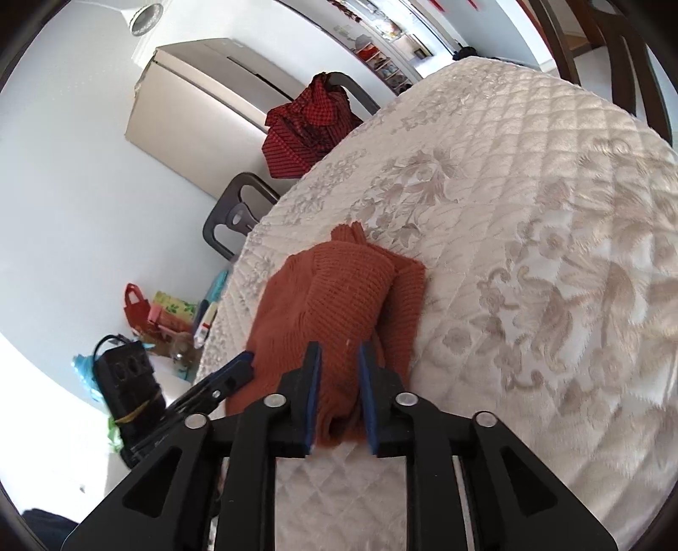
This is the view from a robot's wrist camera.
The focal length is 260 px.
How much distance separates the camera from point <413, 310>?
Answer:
17.0 centimeters.
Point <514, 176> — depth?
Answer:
15.8 centimeters.
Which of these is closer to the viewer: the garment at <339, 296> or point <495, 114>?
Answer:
The garment at <339, 296>.
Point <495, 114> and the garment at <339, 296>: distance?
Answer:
26.4 centimeters.
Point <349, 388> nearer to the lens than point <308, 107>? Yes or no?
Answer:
Yes.
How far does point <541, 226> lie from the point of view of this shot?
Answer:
12.6 centimeters.
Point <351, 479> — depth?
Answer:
13.9 centimeters.
